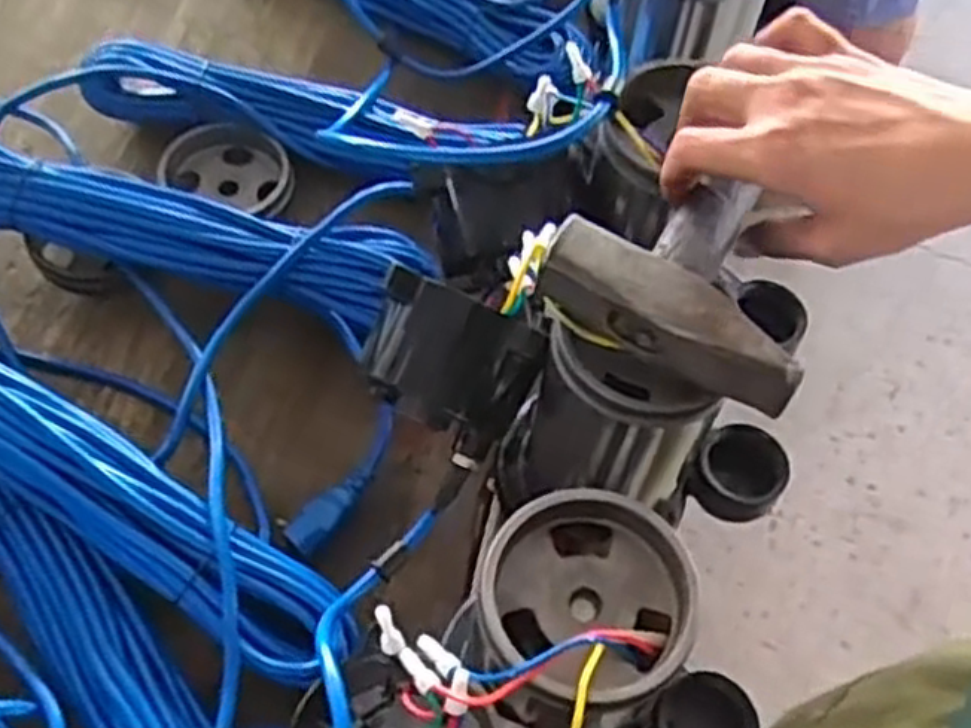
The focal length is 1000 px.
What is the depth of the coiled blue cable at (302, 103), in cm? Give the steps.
Opposite edges: (86, 69), (500, 161)
Actual span ≈ 30.3 cm
Span in pixels = √((500 − 86)² + (161 − 69)²) = 424 px
Depth = focal length × actual span / span in pixels = 1000 × 30.3 / 424 = 71.5 cm
